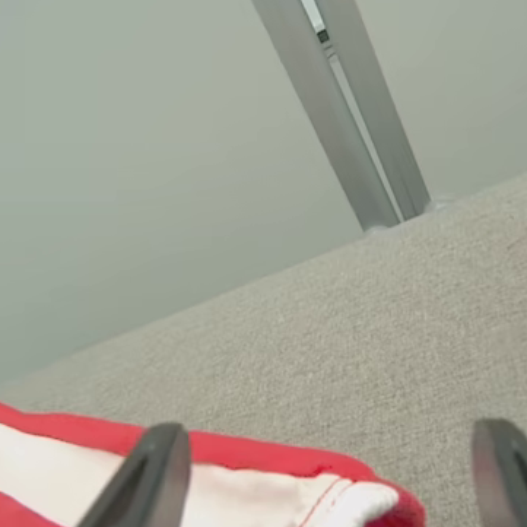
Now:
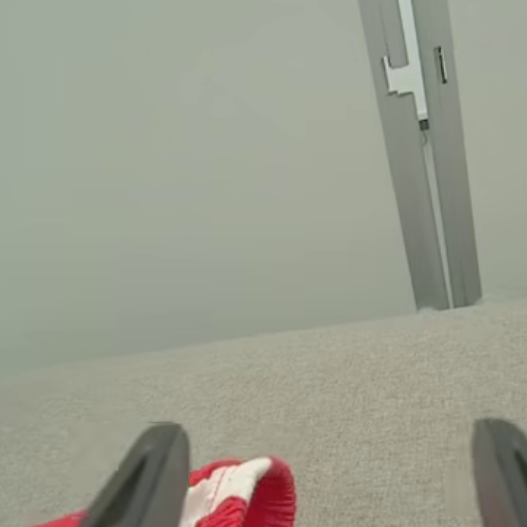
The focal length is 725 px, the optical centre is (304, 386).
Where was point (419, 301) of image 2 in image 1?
[363, 220]
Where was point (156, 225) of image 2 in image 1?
[61, 209]
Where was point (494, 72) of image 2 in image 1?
out of view
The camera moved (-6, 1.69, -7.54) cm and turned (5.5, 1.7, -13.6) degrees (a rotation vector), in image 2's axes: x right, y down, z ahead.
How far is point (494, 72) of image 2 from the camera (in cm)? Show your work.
Same point in image 1: out of view, so can't triangulate
Depth by eye ≈ 66.8 cm
